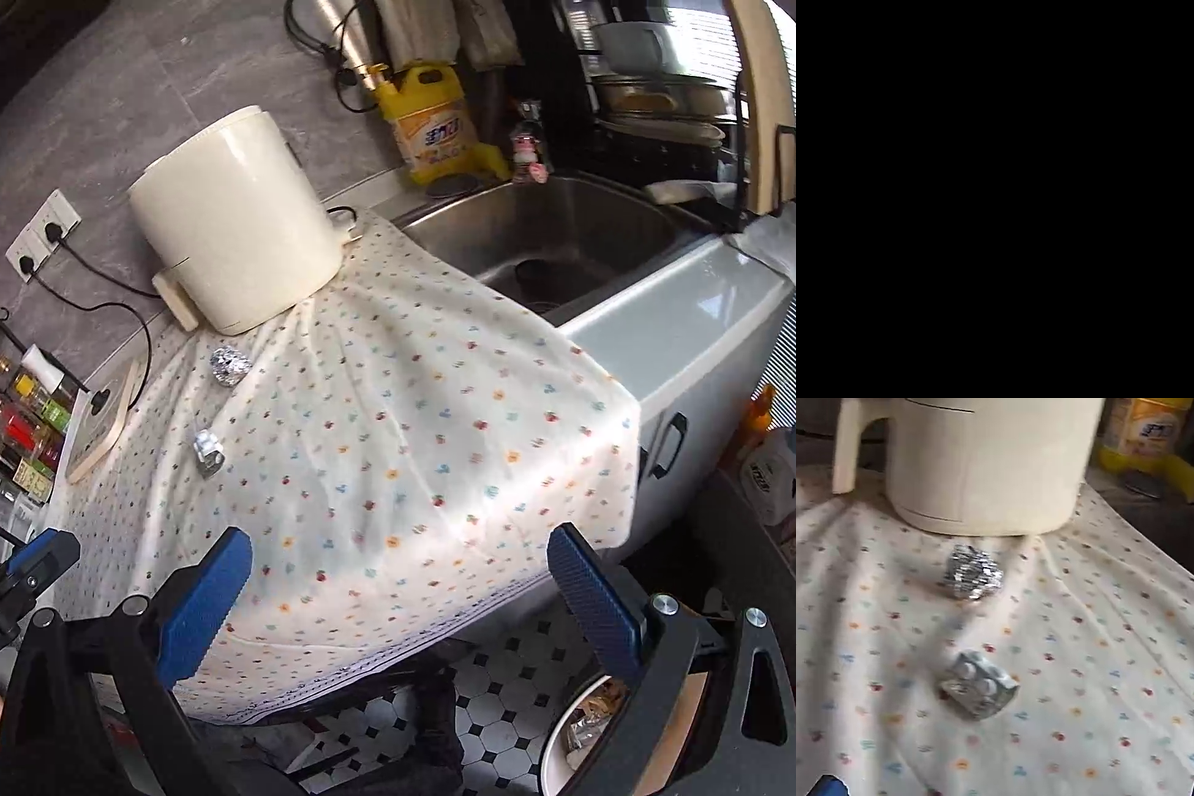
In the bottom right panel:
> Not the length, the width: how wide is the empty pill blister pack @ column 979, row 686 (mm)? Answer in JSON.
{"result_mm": 45}
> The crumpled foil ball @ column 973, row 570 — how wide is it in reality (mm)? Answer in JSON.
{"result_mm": 45}
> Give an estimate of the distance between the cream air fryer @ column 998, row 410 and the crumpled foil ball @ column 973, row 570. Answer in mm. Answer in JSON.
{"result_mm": 142}
